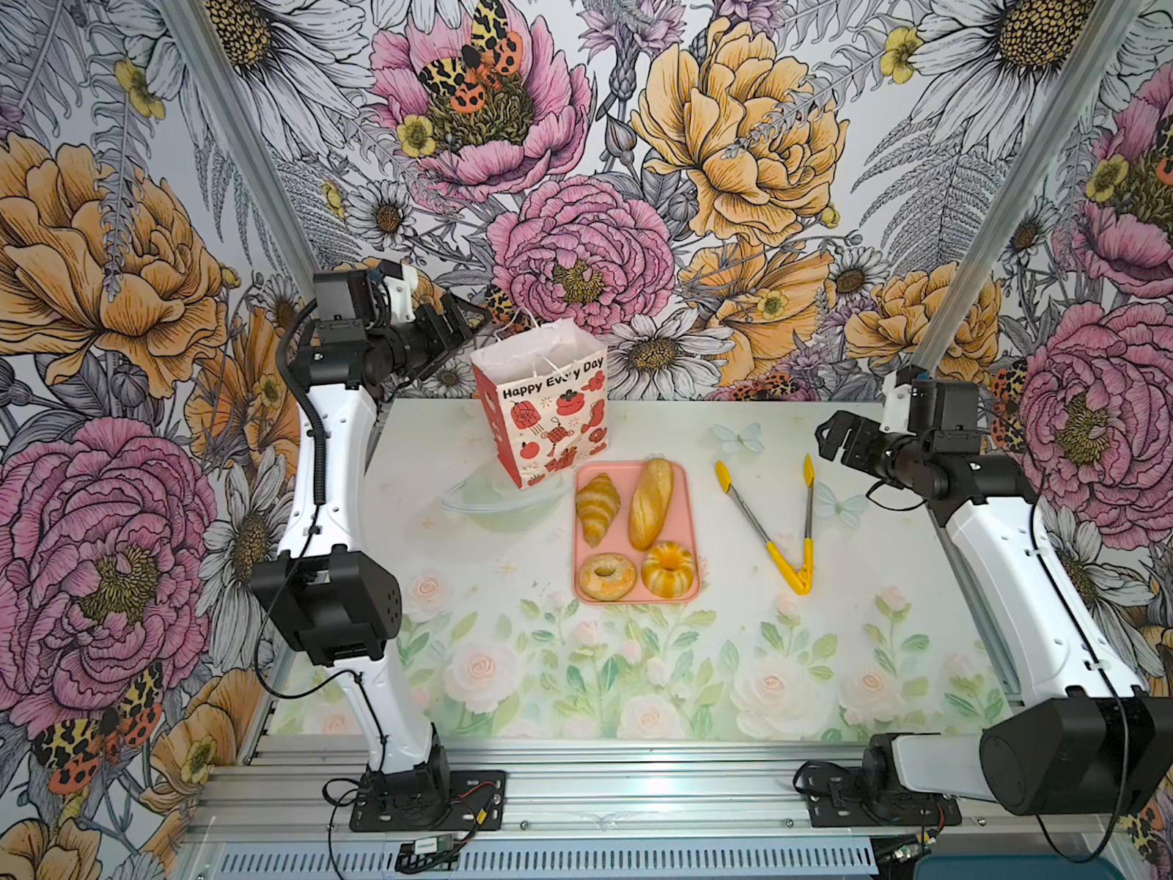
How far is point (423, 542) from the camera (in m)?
1.03
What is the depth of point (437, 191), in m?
0.92
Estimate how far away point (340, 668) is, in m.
0.55
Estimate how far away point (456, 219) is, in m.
0.95
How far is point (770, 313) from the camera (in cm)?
110.0
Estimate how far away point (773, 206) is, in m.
0.94
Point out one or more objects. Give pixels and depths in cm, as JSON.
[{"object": "yellow steel tongs", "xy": [803, 579], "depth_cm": 94.5}, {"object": "long bread roll", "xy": [654, 488], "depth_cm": 104.3}, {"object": "bundt cake bread", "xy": [668, 569], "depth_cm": 94.4}, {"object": "glazed donut", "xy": [602, 577], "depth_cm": 93.3}]
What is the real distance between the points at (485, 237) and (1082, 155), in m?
0.92
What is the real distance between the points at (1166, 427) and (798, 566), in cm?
50.9
